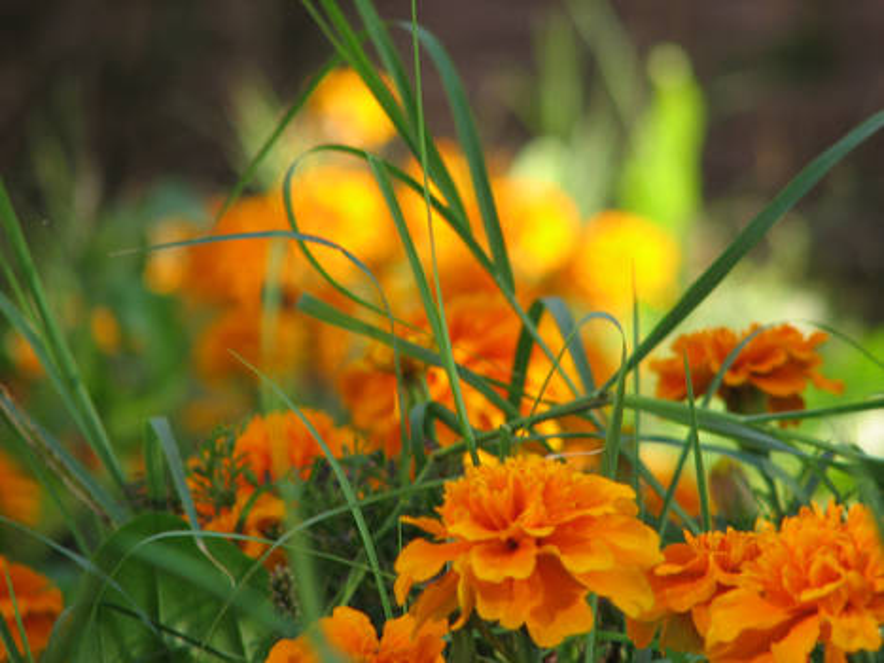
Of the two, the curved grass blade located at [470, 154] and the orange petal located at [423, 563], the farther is the curved grass blade.
